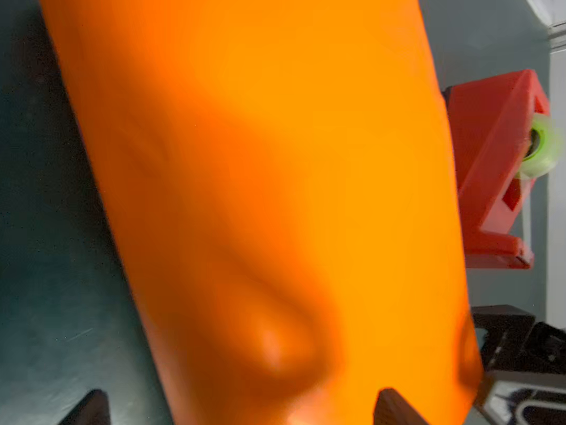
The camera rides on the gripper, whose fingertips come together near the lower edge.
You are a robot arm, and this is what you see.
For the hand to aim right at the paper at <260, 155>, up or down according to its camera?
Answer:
up
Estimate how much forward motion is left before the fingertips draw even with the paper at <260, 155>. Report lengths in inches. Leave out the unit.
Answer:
1.0
